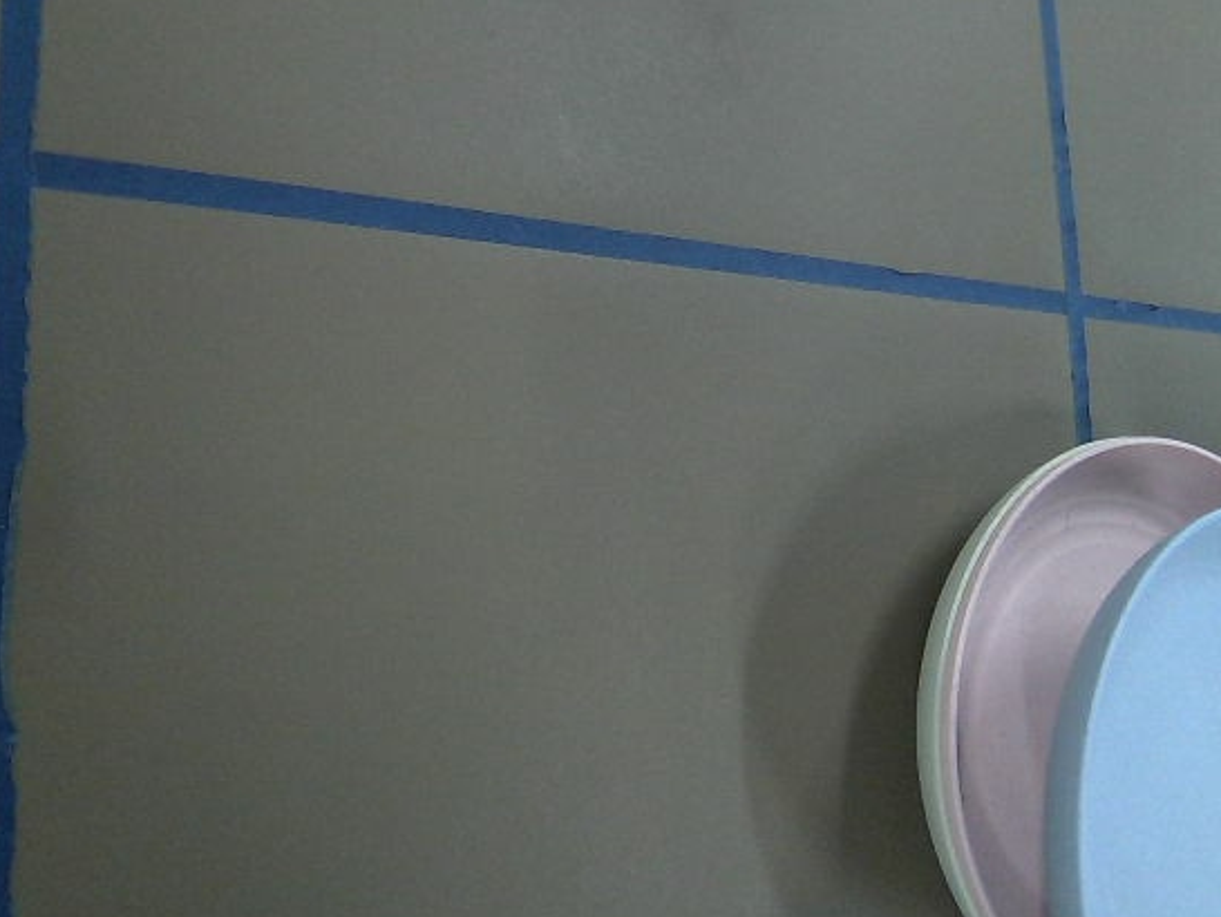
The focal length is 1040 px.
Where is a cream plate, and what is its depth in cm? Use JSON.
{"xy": [933, 739], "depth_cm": 35.9}
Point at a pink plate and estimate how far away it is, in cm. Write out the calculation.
Position in the image: (1011, 683)
Endpoints: (957, 903), (1147, 439)
Apparent span = sqrt((1147 - 957)^2 + (903 - 439)^2) = 501 px
Actual span: about 19.1 cm
Depth = focal length * actual span / apparent span = 1040 * 19.1 / 501 = 39.6 cm
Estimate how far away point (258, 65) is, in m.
0.31
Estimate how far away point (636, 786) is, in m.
0.33
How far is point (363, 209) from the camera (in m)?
0.32
